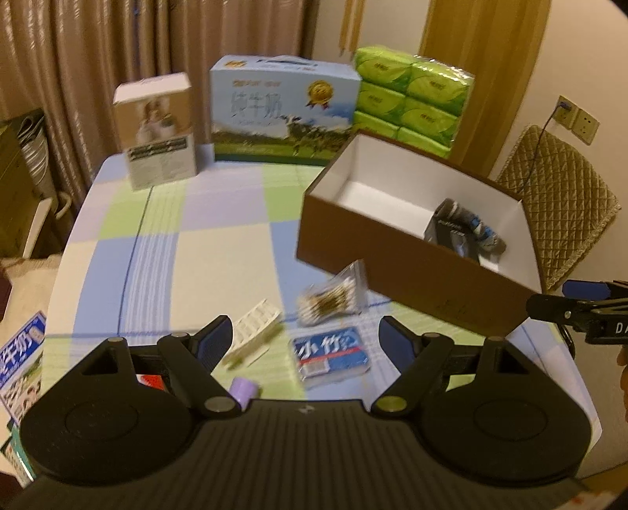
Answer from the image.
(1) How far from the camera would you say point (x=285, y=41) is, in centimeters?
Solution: 113.6 centimeters
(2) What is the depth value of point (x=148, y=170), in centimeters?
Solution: 46.9 centimeters
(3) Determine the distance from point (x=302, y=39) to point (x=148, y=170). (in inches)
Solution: 45.0 inches
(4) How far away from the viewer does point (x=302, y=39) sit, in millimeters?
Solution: 1153 millimeters
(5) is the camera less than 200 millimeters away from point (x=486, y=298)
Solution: no
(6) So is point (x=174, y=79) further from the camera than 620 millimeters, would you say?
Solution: no
